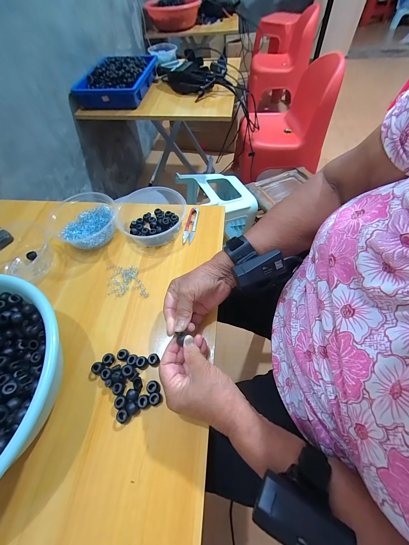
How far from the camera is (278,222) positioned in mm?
309

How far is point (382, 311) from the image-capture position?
0.573 ft

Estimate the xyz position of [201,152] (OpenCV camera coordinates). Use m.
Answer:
(-0.020, -0.708, 1.290)

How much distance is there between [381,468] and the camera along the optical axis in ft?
0.494

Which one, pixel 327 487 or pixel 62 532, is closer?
pixel 327 487

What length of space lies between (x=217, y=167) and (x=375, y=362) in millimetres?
1405

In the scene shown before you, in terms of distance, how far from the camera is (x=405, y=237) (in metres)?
0.155

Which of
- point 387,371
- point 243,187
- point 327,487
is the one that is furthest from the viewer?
point 243,187

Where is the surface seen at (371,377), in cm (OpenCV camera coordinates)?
(13.0, 8.2, 17.1)

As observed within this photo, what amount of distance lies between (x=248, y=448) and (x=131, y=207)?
492 millimetres

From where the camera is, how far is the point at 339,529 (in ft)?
0.542

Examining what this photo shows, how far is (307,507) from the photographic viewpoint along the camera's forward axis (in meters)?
0.174

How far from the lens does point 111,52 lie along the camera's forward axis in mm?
981

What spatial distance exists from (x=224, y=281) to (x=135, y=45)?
1.544 meters

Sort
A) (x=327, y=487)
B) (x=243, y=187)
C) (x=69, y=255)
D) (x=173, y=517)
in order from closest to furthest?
(x=327, y=487) < (x=173, y=517) < (x=69, y=255) < (x=243, y=187)

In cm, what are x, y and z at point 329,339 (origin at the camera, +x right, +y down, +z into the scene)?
(12.1, 6.5, 21.2)

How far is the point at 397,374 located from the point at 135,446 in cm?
31.2

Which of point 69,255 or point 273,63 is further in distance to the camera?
point 273,63

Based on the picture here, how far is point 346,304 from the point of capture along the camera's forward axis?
0.638 feet

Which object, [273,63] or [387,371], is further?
[273,63]

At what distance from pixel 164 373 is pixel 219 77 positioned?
40.99 inches

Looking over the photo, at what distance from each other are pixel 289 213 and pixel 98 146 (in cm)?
105.0

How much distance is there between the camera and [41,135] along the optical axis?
0.690 metres
